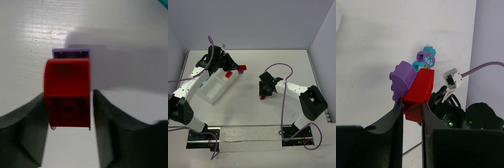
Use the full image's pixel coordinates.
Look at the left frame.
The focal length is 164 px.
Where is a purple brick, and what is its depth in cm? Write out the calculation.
Location: (70, 51)
Edges: (52, 53), (89, 53)
Apparent span = 89 − 52 = 37 px
Physical span ≈ 3.5 cm
Depth = focal length × physical span / apparent span = 164 × 3.5 / 37 = 15.5 cm
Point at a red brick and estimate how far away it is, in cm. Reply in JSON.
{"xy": [68, 84], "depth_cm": 12.6}
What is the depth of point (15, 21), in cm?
16.1
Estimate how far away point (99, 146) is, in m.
0.111
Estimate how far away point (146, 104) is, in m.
0.173
